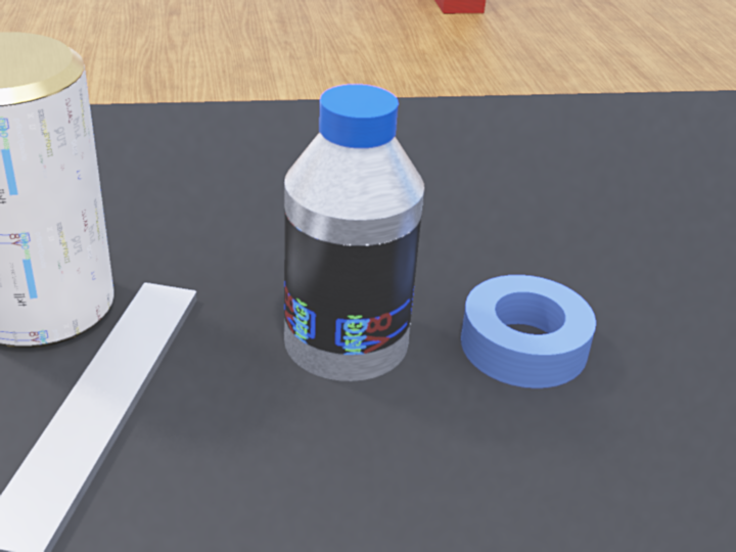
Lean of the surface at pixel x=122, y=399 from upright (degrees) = 90 degrees
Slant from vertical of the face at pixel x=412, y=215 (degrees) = 0 degrees
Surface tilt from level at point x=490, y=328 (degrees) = 0 degrees
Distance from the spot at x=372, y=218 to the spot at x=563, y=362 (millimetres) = 111 mm
